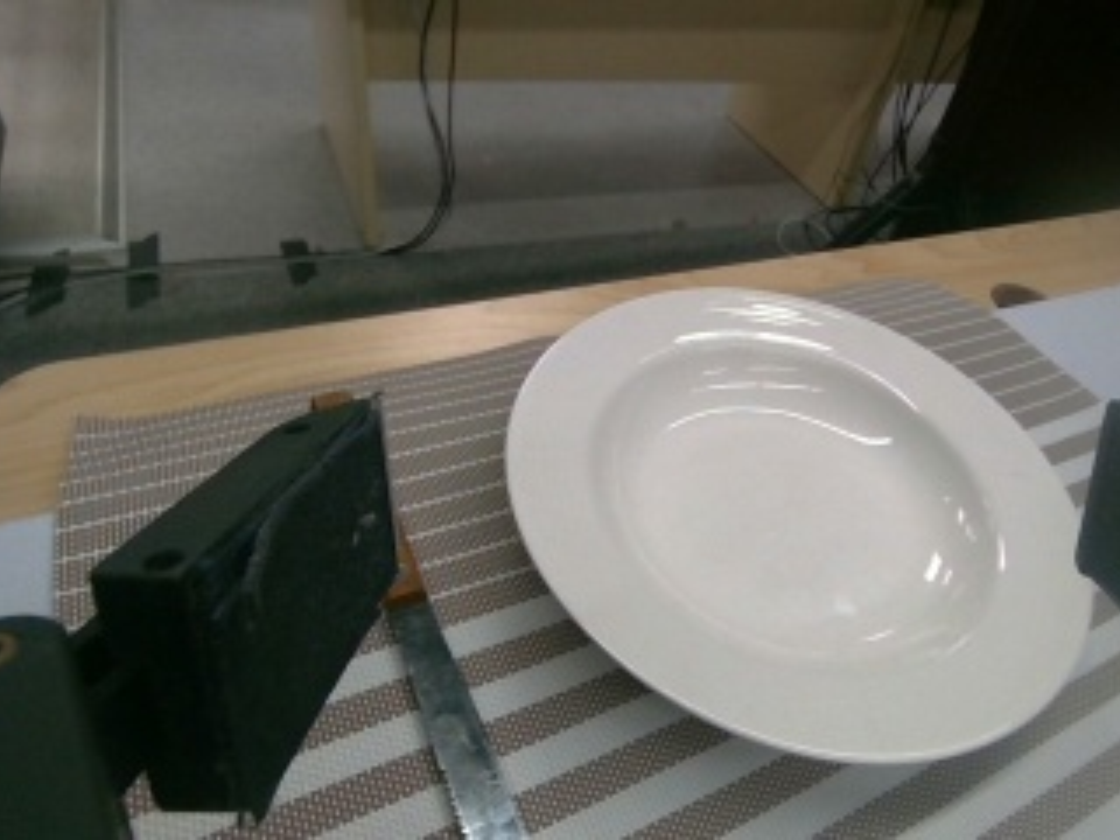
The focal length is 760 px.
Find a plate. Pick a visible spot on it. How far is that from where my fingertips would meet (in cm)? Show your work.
Where the fingertips would meet: at (726, 433), depth ≈ 11.2 cm
Plate: at (796, 512), depth ≈ 29.4 cm
Ahead = object depth - fingertip depth = 29.4 - 11.2 = 18.2 cm
Right of the fingertips ≈ 4.3 cm
Down from the fingertips ≈ 3.4 cm
Total distance = sqrt(ahead^2 + right^2 + down^2) = sqrt(18.2^2 + 4.3^2 + 3.4^2) = 19.0 cm
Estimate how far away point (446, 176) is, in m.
1.727
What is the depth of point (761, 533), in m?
0.284
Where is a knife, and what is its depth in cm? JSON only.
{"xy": [463, 754], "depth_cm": 21.3}
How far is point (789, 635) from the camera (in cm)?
25.3
